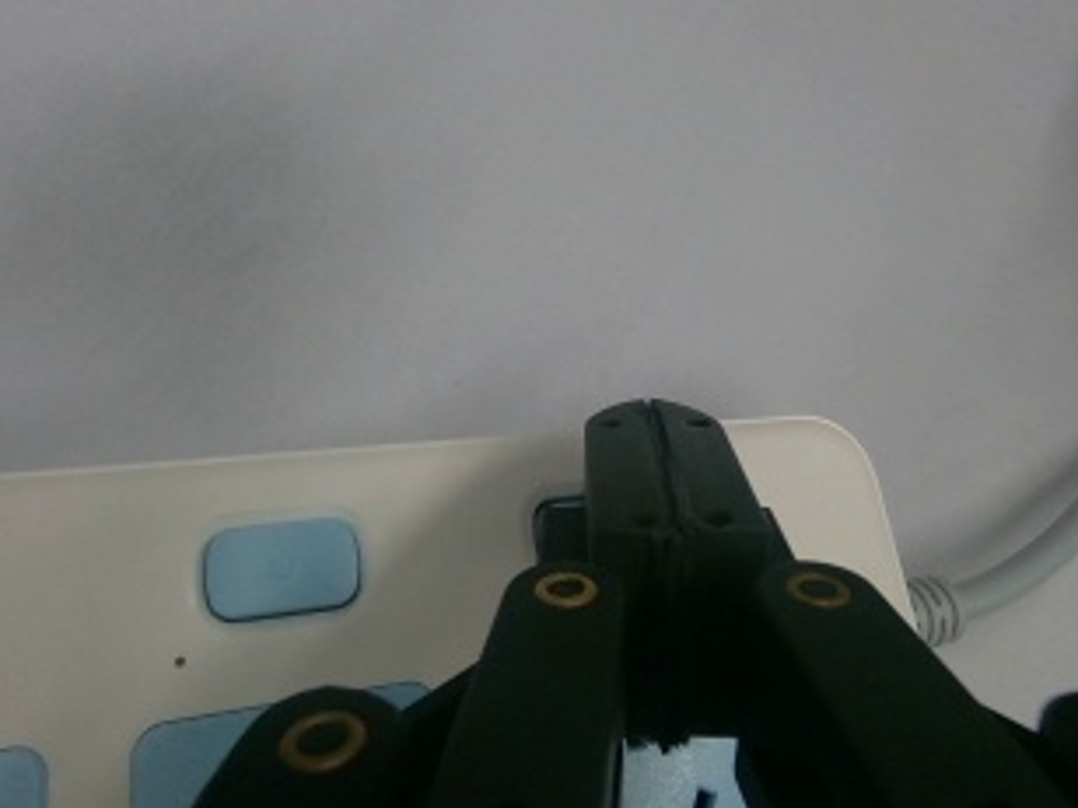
Question: How wide is one of the pale blue buttons, for grasping purposes in inches? Use a full sentence.
Answer: Width-wise, one of the pale blue buttons comes in at 0.5 inches.

Question: At what distance from the camera does the pale blue buttons appear in inches? Use a full sentence.
Answer: In this image, the depth of the pale blue buttons is roughly 3.8 inches.

Question: Measure longest side of one of the pale blue buttons. Answer in inches. Use a full sentence.
Answer: The longest visible dimension of one of the pale blue buttons is 0.7 inches.

